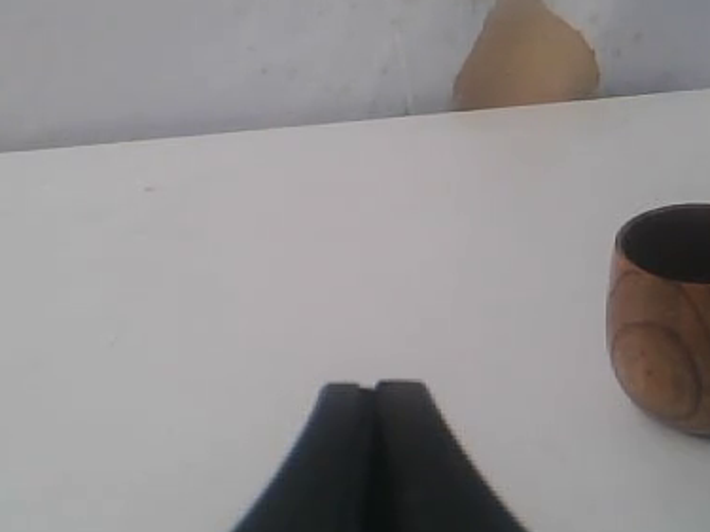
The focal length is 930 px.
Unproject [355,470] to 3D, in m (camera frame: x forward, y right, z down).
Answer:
(0.094, 0.000, 0.020)

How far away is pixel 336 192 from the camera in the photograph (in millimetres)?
617

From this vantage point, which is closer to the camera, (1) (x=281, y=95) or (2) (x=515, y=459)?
(2) (x=515, y=459)

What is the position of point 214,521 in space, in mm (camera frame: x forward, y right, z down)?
(388, -56, 102)

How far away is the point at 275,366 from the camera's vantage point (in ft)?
1.52

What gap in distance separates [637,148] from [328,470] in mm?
556

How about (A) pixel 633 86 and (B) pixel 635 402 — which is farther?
(A) pixel 633 86

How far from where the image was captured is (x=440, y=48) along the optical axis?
68.2 centimetres

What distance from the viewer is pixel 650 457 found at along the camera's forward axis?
38.3cm

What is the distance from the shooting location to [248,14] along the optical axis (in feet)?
2.23

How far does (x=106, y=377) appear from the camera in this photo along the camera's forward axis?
18.75 inches

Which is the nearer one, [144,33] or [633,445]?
[633,445]

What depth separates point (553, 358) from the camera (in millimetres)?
440

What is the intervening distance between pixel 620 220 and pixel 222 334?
233 millimetres

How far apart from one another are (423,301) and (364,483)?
15.86 inches

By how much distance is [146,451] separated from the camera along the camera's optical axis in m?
0.43

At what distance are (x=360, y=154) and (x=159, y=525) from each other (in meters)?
0.34

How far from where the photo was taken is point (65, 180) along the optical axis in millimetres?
696

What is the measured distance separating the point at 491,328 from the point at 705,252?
0.370 ft

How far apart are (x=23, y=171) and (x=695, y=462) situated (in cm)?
54.5

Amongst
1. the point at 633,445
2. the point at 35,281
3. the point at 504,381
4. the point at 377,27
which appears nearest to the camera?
the point at 633,445

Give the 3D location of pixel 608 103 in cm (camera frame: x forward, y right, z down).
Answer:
(67.7, 18.6, -11.9)

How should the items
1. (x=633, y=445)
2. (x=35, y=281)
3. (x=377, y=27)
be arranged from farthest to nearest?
1. (x=377, y=27)
2. (x=35, y=281)
3. (x=633, y=445)
